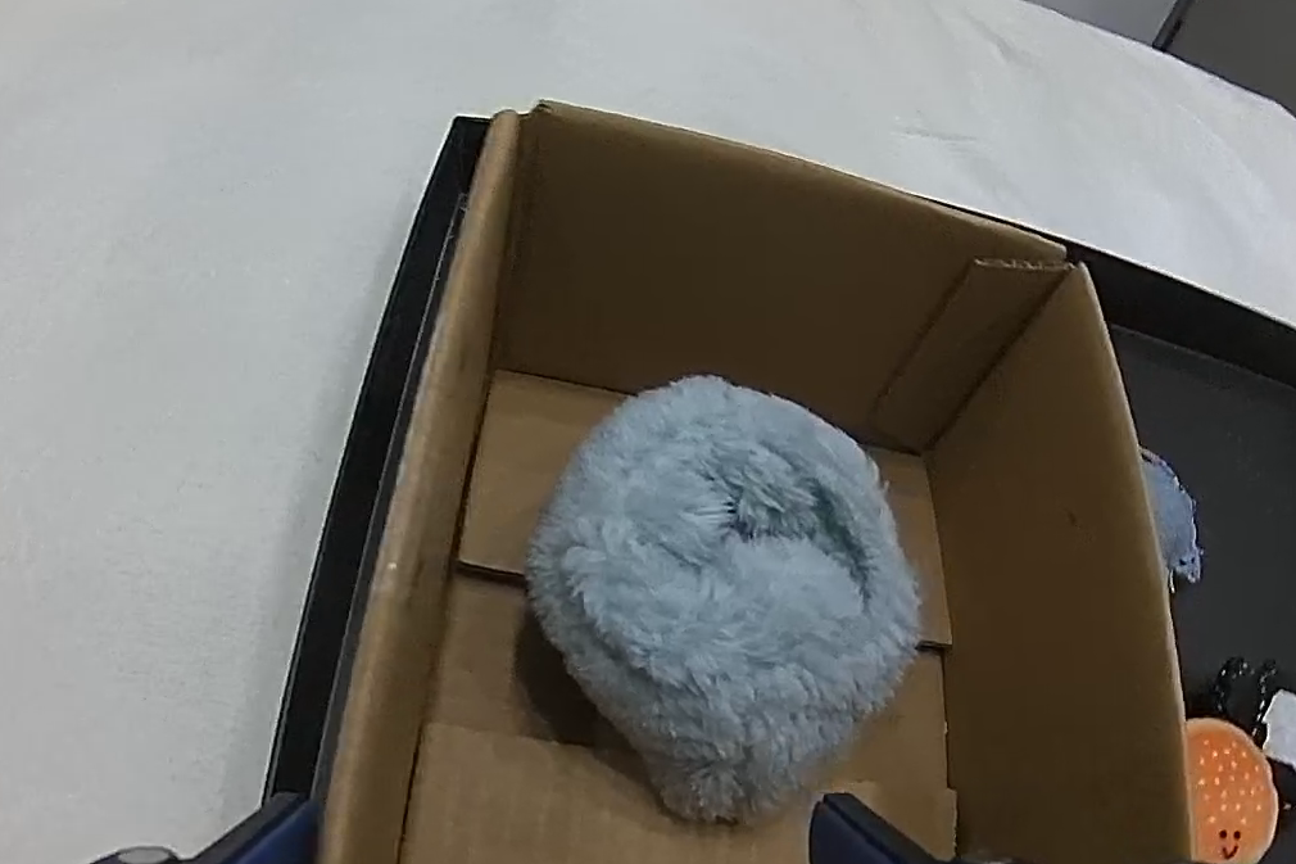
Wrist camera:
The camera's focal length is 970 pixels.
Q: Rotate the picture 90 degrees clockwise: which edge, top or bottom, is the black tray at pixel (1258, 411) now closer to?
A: bottom
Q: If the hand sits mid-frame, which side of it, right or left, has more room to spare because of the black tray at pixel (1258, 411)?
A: left
